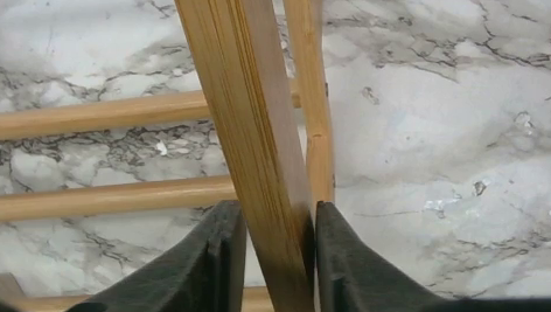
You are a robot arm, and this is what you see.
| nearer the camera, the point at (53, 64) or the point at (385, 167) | the point at (385, 167) |
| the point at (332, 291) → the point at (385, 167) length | 20.7 centimetres |
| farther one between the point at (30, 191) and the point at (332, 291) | the point at (30, 191) |
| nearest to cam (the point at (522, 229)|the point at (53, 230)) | the point at (522, 229) |
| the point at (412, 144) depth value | 28.3 centimetres |
